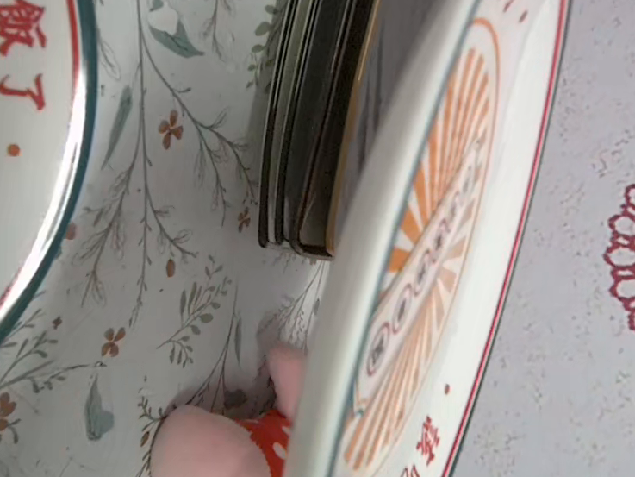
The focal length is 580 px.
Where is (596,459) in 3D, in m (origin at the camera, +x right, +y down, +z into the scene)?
(0.254, 0.188, 0.557)

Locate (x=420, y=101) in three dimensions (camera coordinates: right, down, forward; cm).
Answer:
(1.3, -1.7, 7.5)

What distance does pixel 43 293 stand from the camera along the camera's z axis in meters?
0.20

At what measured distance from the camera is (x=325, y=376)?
71 mm

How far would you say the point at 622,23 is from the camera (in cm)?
60.6

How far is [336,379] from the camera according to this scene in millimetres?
70

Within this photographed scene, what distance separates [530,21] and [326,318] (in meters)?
0.12

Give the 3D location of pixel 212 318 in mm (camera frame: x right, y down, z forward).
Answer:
(-54, 37, 293)

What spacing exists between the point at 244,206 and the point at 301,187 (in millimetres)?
50

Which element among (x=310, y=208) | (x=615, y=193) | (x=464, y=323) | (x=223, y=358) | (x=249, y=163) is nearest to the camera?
(x=464, y=323)

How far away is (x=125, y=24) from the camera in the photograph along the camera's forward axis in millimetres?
200

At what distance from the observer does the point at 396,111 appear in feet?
0.25

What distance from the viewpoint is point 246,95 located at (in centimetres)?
27.5

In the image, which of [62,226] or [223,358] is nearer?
[62,226]

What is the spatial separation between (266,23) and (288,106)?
46 mm

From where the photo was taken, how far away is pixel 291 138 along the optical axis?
0.26 meters

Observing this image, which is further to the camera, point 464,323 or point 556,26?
point 464,323

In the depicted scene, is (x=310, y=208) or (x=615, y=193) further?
(x=615, y=193)

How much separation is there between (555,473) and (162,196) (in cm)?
48.9

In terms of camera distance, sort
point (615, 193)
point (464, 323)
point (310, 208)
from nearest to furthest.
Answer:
point (464, 323) → point (310, 208) → point (615, 193)

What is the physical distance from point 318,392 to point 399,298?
0.06 m

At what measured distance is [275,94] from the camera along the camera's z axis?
265 mm

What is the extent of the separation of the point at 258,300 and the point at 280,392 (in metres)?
0.05
